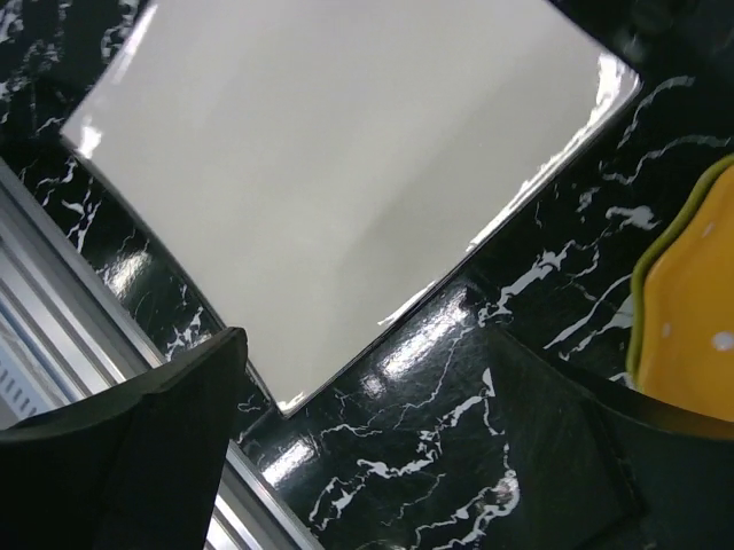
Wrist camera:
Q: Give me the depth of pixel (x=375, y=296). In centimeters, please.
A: 21 cm
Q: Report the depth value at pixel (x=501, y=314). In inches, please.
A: 10 in
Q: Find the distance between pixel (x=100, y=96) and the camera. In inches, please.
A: 10 in
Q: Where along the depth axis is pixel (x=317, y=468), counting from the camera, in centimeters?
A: 30 cm
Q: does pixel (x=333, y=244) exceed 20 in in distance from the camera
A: no
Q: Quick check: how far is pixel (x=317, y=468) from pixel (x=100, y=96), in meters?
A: 0.26 m
